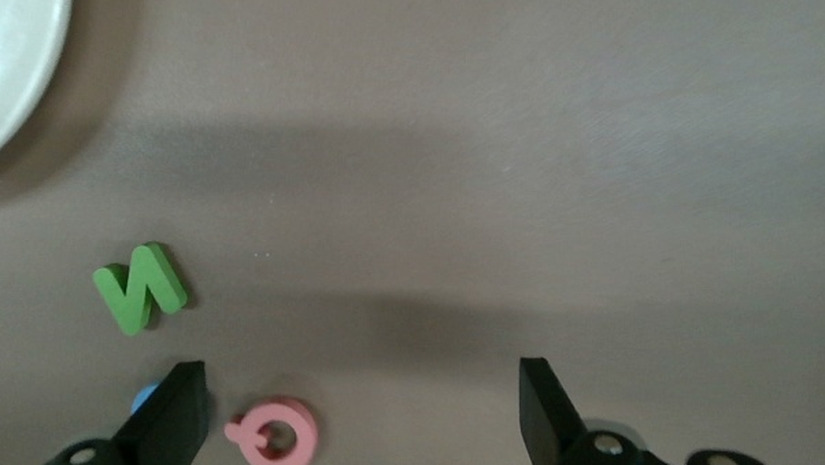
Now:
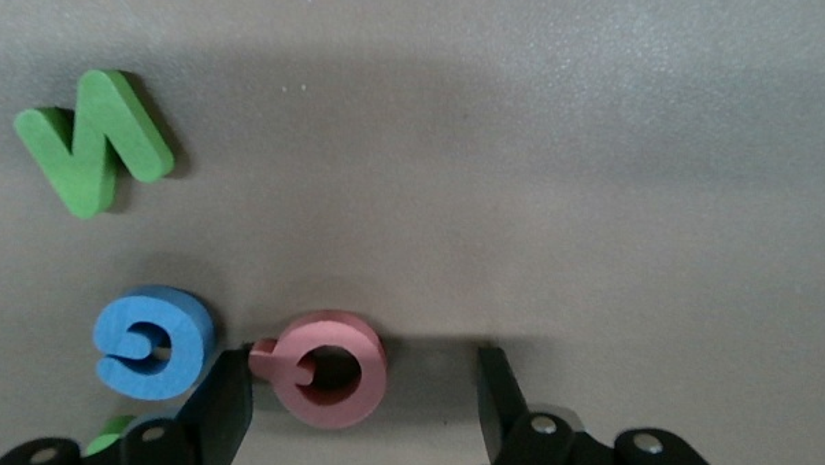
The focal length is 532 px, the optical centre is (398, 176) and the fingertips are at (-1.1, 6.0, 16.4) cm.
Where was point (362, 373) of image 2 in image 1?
[298, 440]
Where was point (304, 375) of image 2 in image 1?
[261, 440]
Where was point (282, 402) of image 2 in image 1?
[246, 457]
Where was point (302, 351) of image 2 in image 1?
[259, 423]
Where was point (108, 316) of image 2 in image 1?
[141, 397]
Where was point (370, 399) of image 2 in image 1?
[303, 459]
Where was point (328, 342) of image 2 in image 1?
[276, 418]
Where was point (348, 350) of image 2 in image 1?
[290, 424]
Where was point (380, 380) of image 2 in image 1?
[310, 446]
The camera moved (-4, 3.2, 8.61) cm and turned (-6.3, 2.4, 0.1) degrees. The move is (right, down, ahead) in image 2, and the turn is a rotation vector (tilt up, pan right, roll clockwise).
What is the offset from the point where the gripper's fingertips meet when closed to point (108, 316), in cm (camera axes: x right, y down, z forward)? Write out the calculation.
Same point in image 1: (141, 397)
Lens distortion: small, but there's too little parallax to triangulate reliably
Depth by eye ≈ 14.5 cm
Right of the camera = (x - centre x) × depth / focal length = (108 - 398) × 14.5 / 532 = -7.9 cm
Down from the camera = (y - centre y) × depth / focal length = (316 - 176) × 14.5 / 532 = 3.8 cm
From the fingertips = (right, down, depth) - fingertips = (-7.9, 3.8, 14.5) - (-1.1, 6.0, 16.4) = (-6.8, -2.2, -1.9) cm
Between the fingers? no
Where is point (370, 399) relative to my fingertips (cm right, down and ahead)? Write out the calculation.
Same point in image 1: (303, 459)
Lens distortion: small
With the camera's turn undone = (303, 459) rotated by (6.3, -2.4, -0.1) degrees = (286, 390)
Shift in x = 286 - 370 = -84 px
Pixels from centre = 286 - 398 = -112 px
Depth = (focal length × move right - pixels from centre × move ahead) / shift = (532 × (-4) - (-112) × 8.61) / (-84) = (-2128 - (-964.32)) / (-84) = -1163.68 / (-84) = 13.9 cm
Right of the camera = (x - centre x) × depth / focal length = (370 - 398) × 13.9 / 532 = -0.7 cm
Down from the camera = (y - centre y) × depth / focal length = (399 - 176) × 13.9 / 532 = 5.8 cm
From the fingertips = (right, down, depth) - fingertips = (-0.7, 5.8, 13.9) - (-1.1, 6.0, 16.4) = (0.4, -0.2, -2.5) cm
Between the fingers? yes
